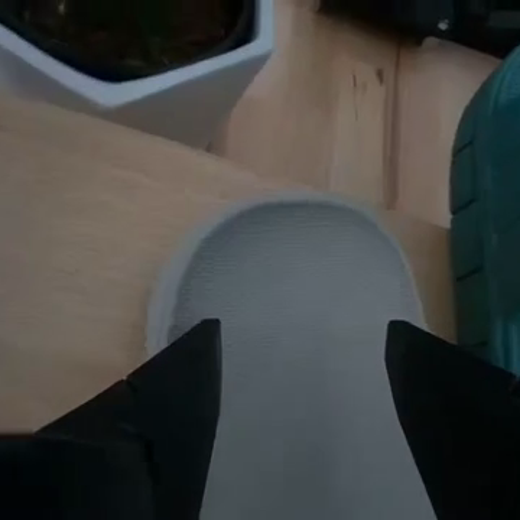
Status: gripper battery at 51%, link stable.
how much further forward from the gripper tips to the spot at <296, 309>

Looks like 3.3 cm.

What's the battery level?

The gripper battery is at 51%.

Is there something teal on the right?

Yes, a teal object is at the right edge.

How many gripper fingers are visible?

Two gripper fingers are visible.

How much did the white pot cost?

I can't tell the white pot's price from the photo.

